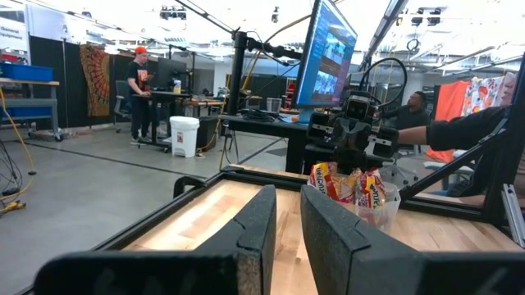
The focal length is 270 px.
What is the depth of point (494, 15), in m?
4.397
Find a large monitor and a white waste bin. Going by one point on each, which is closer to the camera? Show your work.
Large monitor: pixel (330, 51), depth ≈ 114.5 cm
White waste bin: pixel (184, 135), depth ≈ 405.6 cm
Comparison: 114.5 < 405.6
Answer: large monitor
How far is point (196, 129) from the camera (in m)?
4.033
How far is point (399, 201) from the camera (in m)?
0.551
